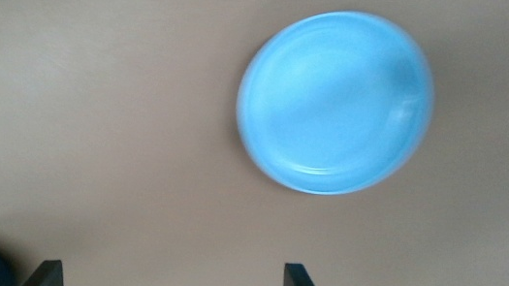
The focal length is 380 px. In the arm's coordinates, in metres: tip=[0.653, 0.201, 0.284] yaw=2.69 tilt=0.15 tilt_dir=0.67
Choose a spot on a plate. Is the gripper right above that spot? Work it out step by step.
Plate: pixel (335, 97)
Spot straight below the gripper: (204, 124)
Error right in the image ≈ 0.146 m
Error up in the image ≈ 0.033 m
Image right, in the arm's axes = (cos(yaw), sin(yaw)) = (cos(2.69), sin(2.69)) = (-0.900, 0.436)
Image up, in the arm's axes = (-sin(yaw), cos(yaw)) = (-0.436, -0.900)
Move = error right * image right + error up * image up = 0.146 * (-0.900, 0.436) + 0.033 * (-0.436, -0.900) = (-0.146, 0.034) m
New position = tip + move = (0.653, 0.201) + (-0.146, 0.034) = (0.507, 0.235) m
Length of the move = sqrt((-0.146)^2 + 0.034^2) = 0.150 m
Lined up (within 0.02 m)? 0.150 >= 0.02, so no
